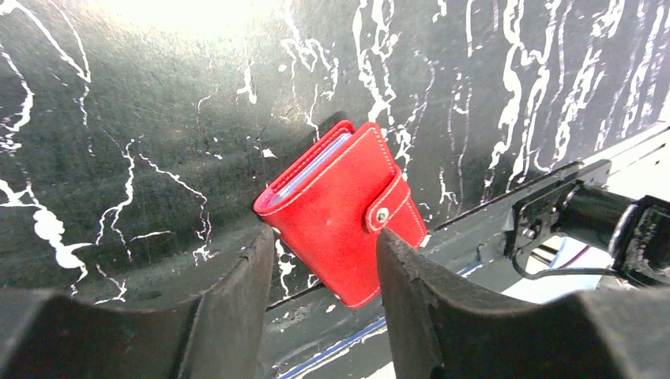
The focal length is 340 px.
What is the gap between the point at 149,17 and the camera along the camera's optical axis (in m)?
0.131

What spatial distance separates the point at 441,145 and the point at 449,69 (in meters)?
0.053

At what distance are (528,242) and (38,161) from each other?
0.413m

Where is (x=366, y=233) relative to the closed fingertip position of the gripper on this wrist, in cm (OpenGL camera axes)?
(2.5, -0.7, -5.7)

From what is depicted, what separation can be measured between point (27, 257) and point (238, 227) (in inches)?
3.42

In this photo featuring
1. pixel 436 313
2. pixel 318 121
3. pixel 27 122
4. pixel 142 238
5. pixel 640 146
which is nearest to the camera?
pixel 436 313

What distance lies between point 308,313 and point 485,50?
0.735 feet

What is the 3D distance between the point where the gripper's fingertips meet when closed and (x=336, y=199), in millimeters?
39

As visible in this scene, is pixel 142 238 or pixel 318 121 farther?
pixel 318 121

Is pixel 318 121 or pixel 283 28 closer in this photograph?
pixel 283 28

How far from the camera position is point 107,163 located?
0.140m

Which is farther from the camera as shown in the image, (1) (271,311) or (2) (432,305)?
(1) (271,311)

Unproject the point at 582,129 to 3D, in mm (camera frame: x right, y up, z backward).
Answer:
(276, 69, -366)

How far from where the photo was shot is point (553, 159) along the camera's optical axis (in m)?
0.353

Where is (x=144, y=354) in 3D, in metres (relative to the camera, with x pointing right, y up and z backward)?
(-0.029, -0.026, -0.054)

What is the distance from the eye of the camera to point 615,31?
1.093ft

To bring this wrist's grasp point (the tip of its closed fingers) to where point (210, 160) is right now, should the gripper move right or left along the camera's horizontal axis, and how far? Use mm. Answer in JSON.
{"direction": "left", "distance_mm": 54}

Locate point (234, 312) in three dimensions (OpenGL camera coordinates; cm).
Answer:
(-2.6, -3.2, -9.2)

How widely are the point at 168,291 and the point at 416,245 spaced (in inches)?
7.43

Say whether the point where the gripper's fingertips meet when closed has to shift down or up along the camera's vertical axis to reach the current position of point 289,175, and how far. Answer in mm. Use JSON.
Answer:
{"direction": "up", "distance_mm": 27}

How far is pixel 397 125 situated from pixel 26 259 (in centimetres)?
19.8

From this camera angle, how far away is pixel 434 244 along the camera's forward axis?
0.291 meters

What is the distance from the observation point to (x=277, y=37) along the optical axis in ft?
0.525

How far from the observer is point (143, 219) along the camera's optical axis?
15.5cm

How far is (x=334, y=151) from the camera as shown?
0.595 feet

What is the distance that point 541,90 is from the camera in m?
0.297

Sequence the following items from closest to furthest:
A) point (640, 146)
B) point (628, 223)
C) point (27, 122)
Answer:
point (27, 122) < point (628, 223) < point (640, 146)
